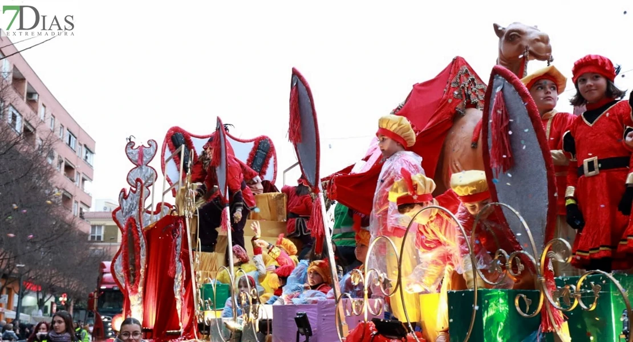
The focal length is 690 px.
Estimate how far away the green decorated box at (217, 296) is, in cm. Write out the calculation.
Opposite edges: (200, 296), (230, 296)
True size ≈ 32.3 cm
Apparent size = 230 − 200 = 30 px
Distance from the camera = focal length × true size / apparent size = 690 × 32.3 / 30 = 742.9 cm
